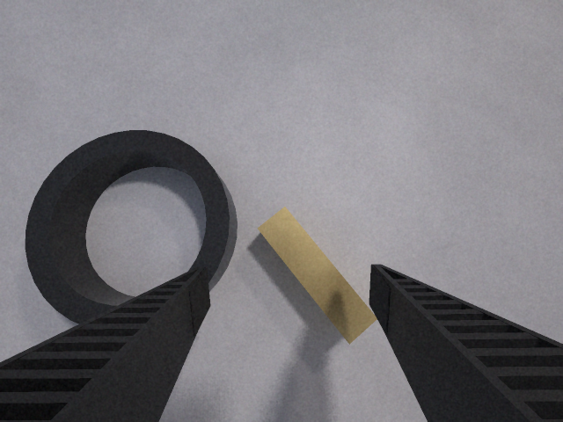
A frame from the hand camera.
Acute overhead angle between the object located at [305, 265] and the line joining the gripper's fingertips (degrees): 52
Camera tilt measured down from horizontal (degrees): 80
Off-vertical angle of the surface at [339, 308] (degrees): 90
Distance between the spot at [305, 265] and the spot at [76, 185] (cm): 12.5
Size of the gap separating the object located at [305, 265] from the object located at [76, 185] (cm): 1.3
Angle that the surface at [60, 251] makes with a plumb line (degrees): 0
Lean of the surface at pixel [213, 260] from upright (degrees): 90
